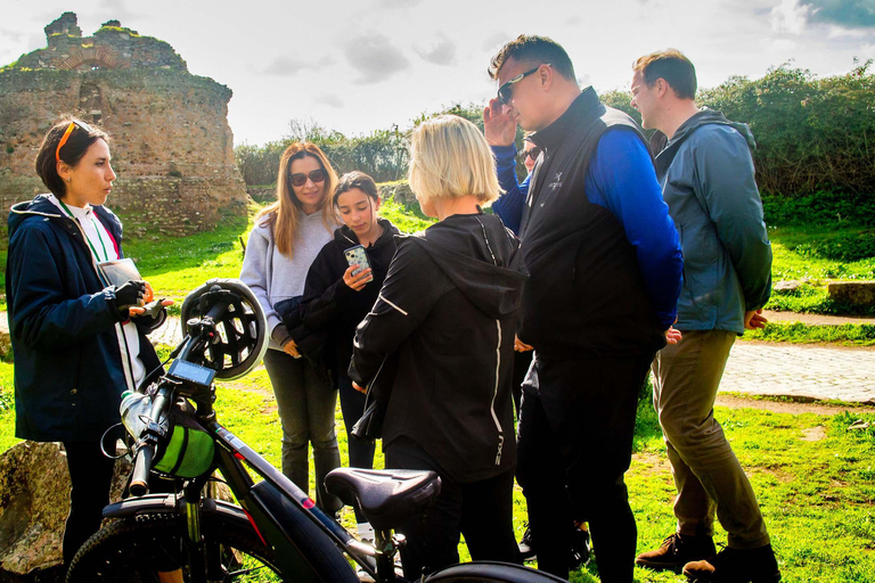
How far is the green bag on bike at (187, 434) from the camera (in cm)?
205.9
